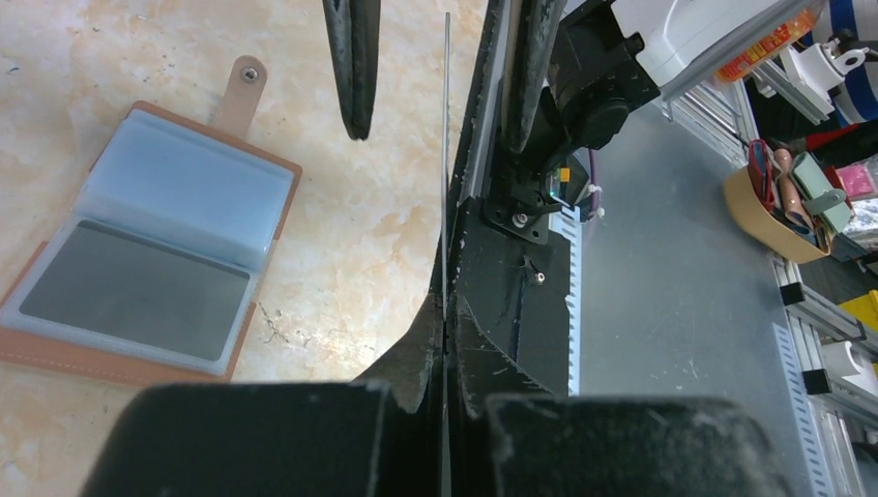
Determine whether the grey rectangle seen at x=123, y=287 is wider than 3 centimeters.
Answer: yes
